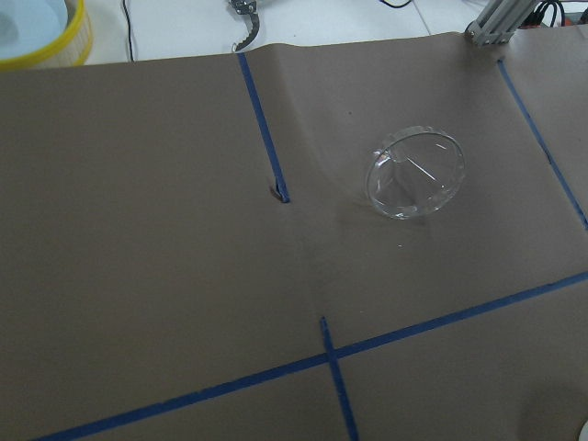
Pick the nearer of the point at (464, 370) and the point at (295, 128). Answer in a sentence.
Measured from the camera, the closer of the point at (464, 370) and the point at (295, 128) is the point at (464, 370).

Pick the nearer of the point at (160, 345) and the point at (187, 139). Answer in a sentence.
Measured from the camera, the closer of the point at (160, 345) and the point at (187, 139) is the point at (160, 345).

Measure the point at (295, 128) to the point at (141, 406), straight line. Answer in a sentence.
Measured in 3D, the distance from the point at (295, 128) to the point at (141, 406) is 35.2 cm.

